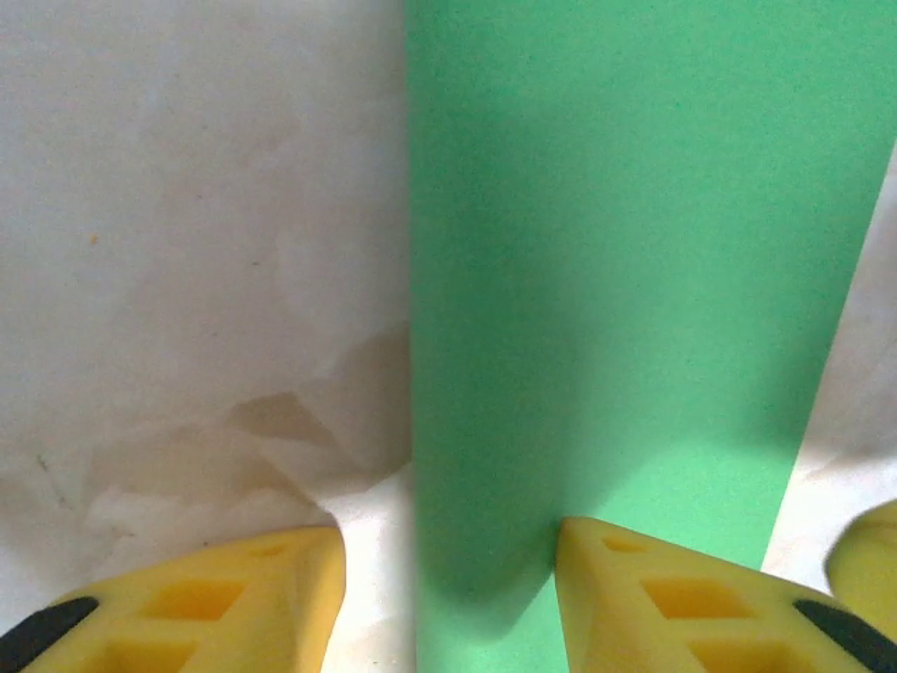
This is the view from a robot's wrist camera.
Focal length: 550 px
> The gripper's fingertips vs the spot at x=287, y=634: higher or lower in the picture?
higher
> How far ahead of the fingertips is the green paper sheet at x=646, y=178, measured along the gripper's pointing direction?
1.3 centimetres
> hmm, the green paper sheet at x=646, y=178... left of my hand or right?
right
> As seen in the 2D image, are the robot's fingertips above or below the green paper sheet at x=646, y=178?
below
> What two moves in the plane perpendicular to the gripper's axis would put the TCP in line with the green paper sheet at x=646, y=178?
2.9 centimetres right and 5.8 centimetres up
